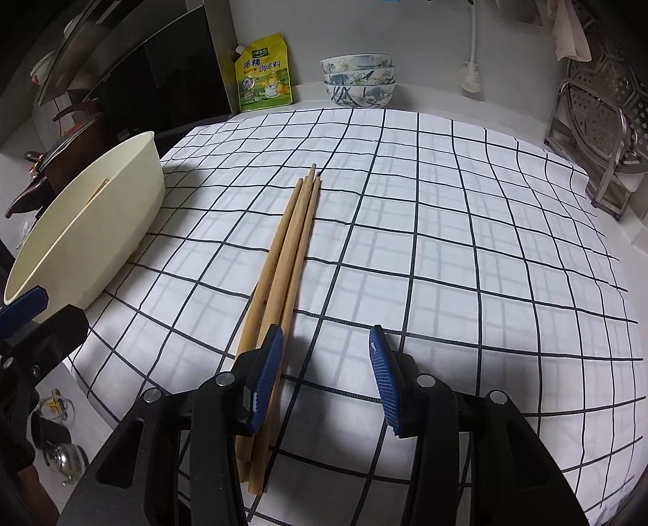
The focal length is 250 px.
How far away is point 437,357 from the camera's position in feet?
0.39

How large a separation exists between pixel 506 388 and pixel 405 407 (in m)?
0.08

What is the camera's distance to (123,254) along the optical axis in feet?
0.56

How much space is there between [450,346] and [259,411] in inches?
4.06

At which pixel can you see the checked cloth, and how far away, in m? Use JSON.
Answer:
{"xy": [445, 242], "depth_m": 0.164}

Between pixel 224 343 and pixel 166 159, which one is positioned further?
pixel 166 159

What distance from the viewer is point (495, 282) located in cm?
14.0

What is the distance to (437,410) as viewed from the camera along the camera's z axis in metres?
0.06

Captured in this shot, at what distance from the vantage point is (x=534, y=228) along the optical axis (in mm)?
164

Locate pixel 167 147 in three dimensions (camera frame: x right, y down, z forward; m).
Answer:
(-0.340, -0.277, 0.405)

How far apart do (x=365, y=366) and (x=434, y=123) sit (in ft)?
1.01

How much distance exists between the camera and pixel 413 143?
0.26 m

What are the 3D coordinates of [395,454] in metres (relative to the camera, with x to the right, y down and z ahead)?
(0.033, 0.084, 0.091)

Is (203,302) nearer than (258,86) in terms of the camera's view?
Yes

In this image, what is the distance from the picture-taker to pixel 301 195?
8.04 inches

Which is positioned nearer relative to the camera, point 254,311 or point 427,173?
point 254,311

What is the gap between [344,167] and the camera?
0.768 ft

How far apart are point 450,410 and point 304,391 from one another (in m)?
0.08
